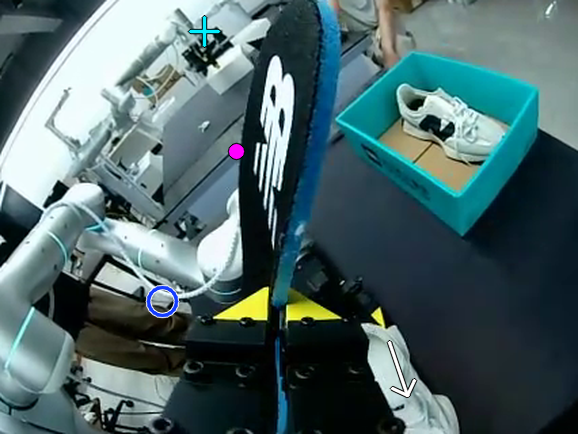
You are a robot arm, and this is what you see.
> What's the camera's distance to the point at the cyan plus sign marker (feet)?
It's about 10.7 ft away.
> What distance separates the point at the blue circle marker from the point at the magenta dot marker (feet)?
It comes to 5.6 ft.
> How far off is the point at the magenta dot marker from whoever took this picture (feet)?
Estimated at 3.9 ft.
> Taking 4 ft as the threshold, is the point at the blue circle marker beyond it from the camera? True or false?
true
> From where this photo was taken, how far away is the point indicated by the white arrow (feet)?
Somewhere near 1.1 ft.
